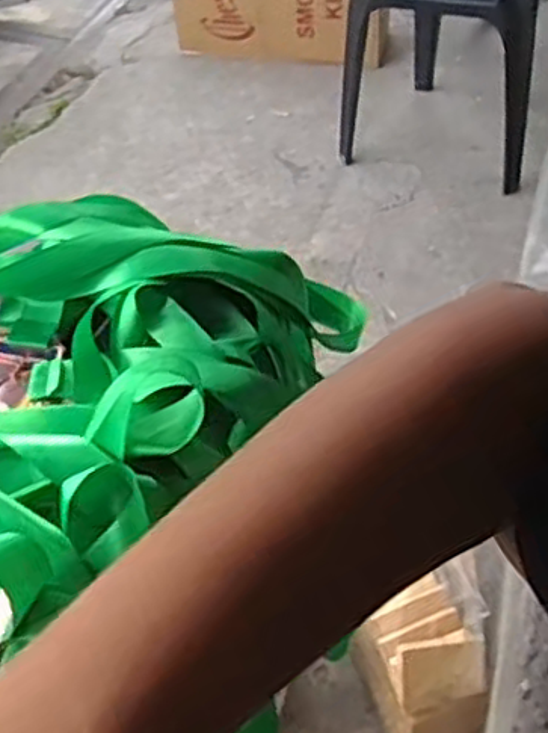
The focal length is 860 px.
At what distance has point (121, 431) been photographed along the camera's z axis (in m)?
0.426

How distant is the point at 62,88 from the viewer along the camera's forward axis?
7.128 feet

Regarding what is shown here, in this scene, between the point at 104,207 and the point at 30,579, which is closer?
the point at 30,579

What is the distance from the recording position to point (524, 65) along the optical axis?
5.077ft

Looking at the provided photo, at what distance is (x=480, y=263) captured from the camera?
1.569 metres

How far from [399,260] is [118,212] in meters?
1.058

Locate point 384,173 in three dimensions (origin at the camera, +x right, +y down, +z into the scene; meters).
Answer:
(0.228, -0.399, 1.734)

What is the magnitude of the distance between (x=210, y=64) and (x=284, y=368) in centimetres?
183.7

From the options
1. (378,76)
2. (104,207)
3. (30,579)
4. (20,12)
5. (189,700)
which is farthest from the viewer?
(20,12)

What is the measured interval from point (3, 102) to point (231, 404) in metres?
1.986

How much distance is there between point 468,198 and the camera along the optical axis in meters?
1.678

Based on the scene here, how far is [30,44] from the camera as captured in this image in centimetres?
241.7

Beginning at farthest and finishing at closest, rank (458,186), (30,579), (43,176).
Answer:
(43,176)
(458,186)
(30,579)

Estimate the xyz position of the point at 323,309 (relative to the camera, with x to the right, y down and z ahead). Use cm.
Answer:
(3.6, -4.3, 62.0)

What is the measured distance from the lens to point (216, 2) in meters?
2.062

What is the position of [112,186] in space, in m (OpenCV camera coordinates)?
(-0.351, -0.391, 1.829)

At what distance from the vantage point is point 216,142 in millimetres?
1871

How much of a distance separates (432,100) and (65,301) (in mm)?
1739

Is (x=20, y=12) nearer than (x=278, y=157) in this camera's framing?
No

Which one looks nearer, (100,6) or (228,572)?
(228,572)

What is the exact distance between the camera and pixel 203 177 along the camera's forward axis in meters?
1.814

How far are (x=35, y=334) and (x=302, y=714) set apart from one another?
0.707 metres

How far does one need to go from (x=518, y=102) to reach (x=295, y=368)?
48.09 inches
